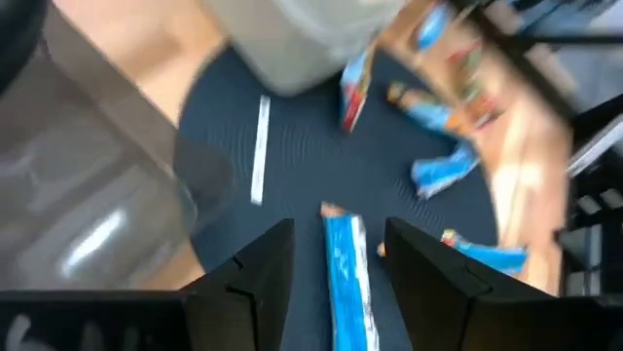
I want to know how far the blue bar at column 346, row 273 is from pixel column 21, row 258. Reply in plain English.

Measured in 3D, the distance from the blue bar at column 346, row 273 to pixel column 21, row 258 is 20.5 centimetres.

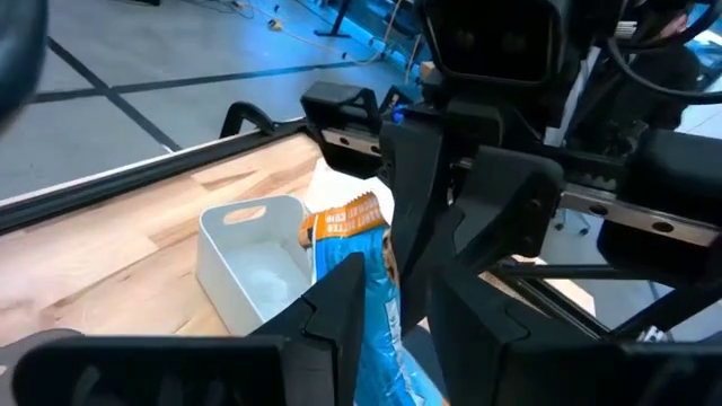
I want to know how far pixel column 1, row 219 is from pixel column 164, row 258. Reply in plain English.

Measured in 3D, the distance from pixel column 1, row 219 to pixel column 164, row 258 is 14.6 centimetres.

